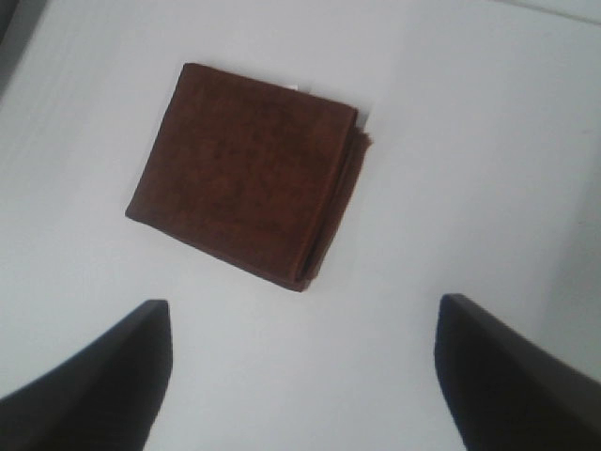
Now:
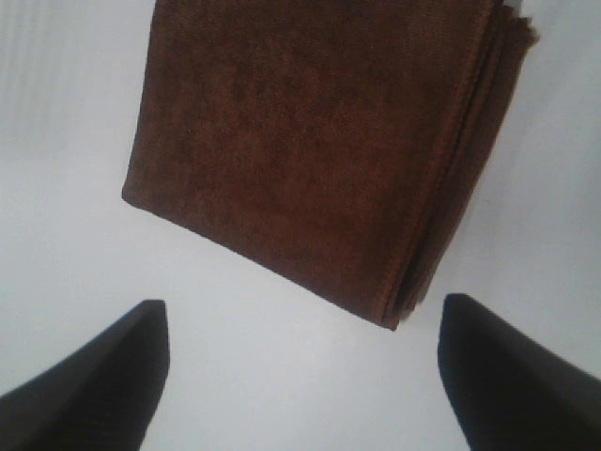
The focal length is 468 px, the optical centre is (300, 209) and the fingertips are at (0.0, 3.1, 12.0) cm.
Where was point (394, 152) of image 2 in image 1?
[304, 189]
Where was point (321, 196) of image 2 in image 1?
[262, 212]
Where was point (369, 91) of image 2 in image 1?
[292, 159]
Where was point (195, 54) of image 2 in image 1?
[193, 132]
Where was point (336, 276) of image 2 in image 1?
[269, 257]
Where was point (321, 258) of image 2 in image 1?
[261, 247]
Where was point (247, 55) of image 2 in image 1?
[225, 136]
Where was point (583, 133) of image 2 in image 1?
[392, 190]
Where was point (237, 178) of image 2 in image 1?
[211, 203]
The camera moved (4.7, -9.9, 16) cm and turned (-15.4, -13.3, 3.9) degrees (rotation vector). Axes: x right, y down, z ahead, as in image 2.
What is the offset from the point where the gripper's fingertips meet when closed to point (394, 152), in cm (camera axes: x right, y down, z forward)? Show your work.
Match in image 1: (304, 189)
Lens distortion: small
Without the rotation = (304, 189) rotated by (15.4, 13.3, -3.9) degrees = (412, 51)
Parallax in y = 51 - 152 = -101 px
Pixels from centre = 51 - 209 = -158 px
Depth = (focal length × move down - pixels from centre × move ahead) / parallax = (468 × (-9.9) - (-158) × 16) / (-101) = (-4633.2 - (-2528)) / (-101) = -2105.2 / (-101) = 20.8 cm
Right of the camera = (x - centre x) × depth / focal length = (394 - 300) × 20.8 / 468 = 4.2 cm
Down from the camera = (y - centre y) × depth / focal length = (152 - 209) × 20.8 / 468 = -2.5 cm
Offset = (right, down, depth) - fingertips = (4.2, -2.5, 20.8) - (0.0, 3.1, 12.0) = (4.2, -5.6, 8.8) cm
Is that point where the fingertips would close? no
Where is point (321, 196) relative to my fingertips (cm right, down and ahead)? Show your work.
Match in image 1: (262, 212)
Lens distortion: small
Without the rotation = (262, 212) rotated by (15.4, 13.3, -3.9) degrees = (368, 81)
Parallax in y = 81 - 196 = -115 px
Pixels from centre = 81 - 209 = -128 px
Depth = (focal length × move down - pixels from centre × move ahead) / parallax = (468 × (-9.9) - (-128) × 16) / (-115) = (-4633.2 - (-2048)) / (-115) = -2585.2 / (-115) = 22.5 cm
Right of the camera = (x - centre x) × depth / focal length = (321 - 300) × 22.5 / 468 = 1.0 cm
Down from the camera = (y - centre y) × depth / focal length = (196 - 209) × 22.5 / 468 = -0.6 cm
Offset = (right, down, depth) - fingertips = (1.0, -0.6, 22.5) - (0.0, 3.1, 12.0) = (1.0, -3.7, 10.5) cm
Is that point where the fingertips would close? no
